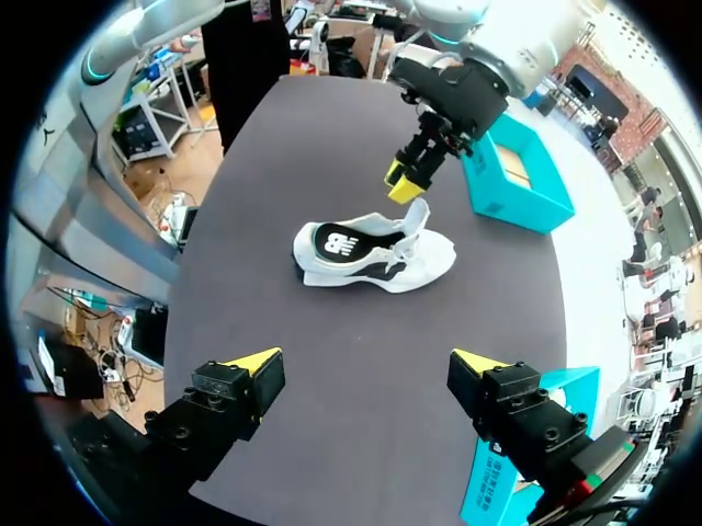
[request] Could you check which is nearer to the camera, the spot at column 553, row 241 or the spot at column 225, row 239?
[A] the spot at column 553, row 241
[B] the spot at column 225, row 239
[reply] B
[request] Quick one: depth of the spot at column 265, row 443?
[A] 29.0 cm
[B] 9.3 cm
[C] 13.6 cm
[D] 19.9 cm
[reply] A
[request] From the camera, how far is the spot at column 421, row 369?
[A] 81.6 cm
[B] 38.2 cm
[reply] B
[request] From the camera, how far is the spot at column 344, row 347?
[A] 63.8 cm
[B] 37.5 cm
[reply] B
[request] The spot at column 497, row 219 is how far from the camera?
[A] 52.9 cm
[B] 106.7 cm
[C] 75.1 cm
[D] 151.4 cm
[reply] A
